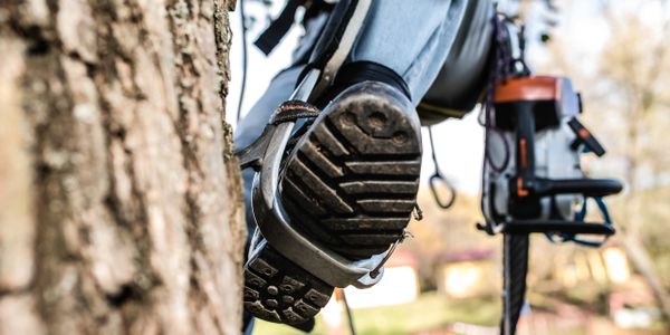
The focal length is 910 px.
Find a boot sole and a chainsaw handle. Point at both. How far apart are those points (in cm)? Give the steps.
Boot sole: at (341, 197), depth ≈ 102.0 cm
Chainsaw handle: at (577, 187), depth ≈ 153.1 cm
Gap in the image plane ≈ 40.2 cm
Depth gap = 153.1 - 102.0 = 51.1 cm
Straight-line distance = √(gap in the image plane² + depth gap²) = √(40.2² + 51.1²) = 65.0 cm
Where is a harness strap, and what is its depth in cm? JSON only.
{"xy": [294, 112], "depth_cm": 106.8}
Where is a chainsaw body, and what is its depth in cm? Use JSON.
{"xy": [541, 161], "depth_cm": 158.8}
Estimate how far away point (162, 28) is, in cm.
82.5
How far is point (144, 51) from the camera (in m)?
0.810
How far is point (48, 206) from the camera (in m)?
0.768
